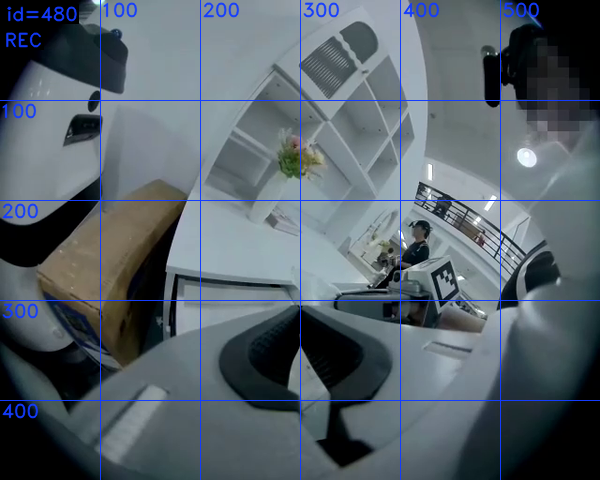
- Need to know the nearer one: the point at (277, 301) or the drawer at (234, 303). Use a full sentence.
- Of the point at (277, 301) and the drawer at (234, 303), the camera is closer to the drawer at (234, 303).
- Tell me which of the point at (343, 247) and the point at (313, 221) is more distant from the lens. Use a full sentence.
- Out of the point at (343, 247) and the point at (313, 221), the one further from the camera is the point at (343, 247).
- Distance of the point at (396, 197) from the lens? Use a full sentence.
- The picture puts the point at (396, 197) at a depth of 172.8 centimetres.
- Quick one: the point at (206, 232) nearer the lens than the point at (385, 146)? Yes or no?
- yes
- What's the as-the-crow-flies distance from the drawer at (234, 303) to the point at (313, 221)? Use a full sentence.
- The distance from the drawer at (234, 303) to the point at (313, 221) is 91.5 centimetres.
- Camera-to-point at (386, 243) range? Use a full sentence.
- The point at (386, 243) appears at a camera distance of 218.7 centimetres.
